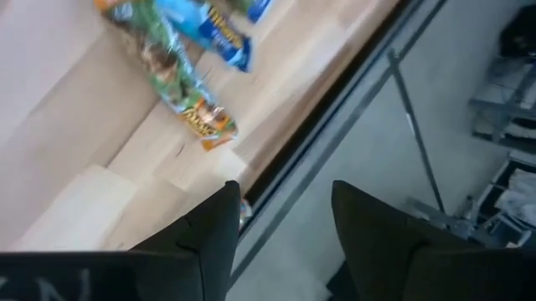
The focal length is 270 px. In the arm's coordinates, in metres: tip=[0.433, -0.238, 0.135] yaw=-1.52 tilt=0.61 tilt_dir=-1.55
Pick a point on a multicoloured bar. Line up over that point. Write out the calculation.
Multicoloured bar: at (181, 92)
Spot straight below the gripper: (180, 121)
Gap right in the image ≈ -0.001 m
Gap up in the image ≈ 0.024 m
Image right, in the arm's axes = (cos(yaw), sin(yaw)) = (cos(-1.52), sin(-1.52)) = (0.051, -0.999)
Image up, in the arm's axes = (-sin(yaw), cos(yaw)) = (0.999, 0.051)
Move = gap right * image right + gap up * image up = -0.001 * (0.051, -0.999) + 0.024 * (0.999, 0.051) = (0.024, 0.002) m
Goal = tip + move = (0.433, -0.238) + (0.024, 0.002) = (0.457, -0.236) m
Distance to move = sqrt(0.024^2 + 0.002^2) = 0.024 m
Lined up before the move (within 0.02 m)? 0.024 >= 0.02, so no
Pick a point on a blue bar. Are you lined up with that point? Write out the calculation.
Blue bar: at (212, 35)
Spot straight below the gripper: (180, 121)
Gap right in the image ≈ 0.022 m
Gap up in the image ≈ 0.062 m
Image right, in the arm's axes = (cos(yaw), sin(yaw)) = (cos(-1.52), sin(-1.52)) = (0.051, -0.999)
Image up, in the arm's axes = (-sin(yaw), cos(yaw)) = (0.999, 0.051)
Move = gap right * image right + gap up * image up = 0.022 * (0.051, -0.999) + 0.062 * (0.999, 0.051) = (0.063, -0.019) m
Goal = tip + move = (0.433, -0.238) + (0.063, -0.019) = (0.496, -0.257) m
Distance to move = sqrt(0.063^2 + (-0.019)^2) = 0.066 m
Lined up (within 0.02 m)? 0.066 >= 0.02, so no
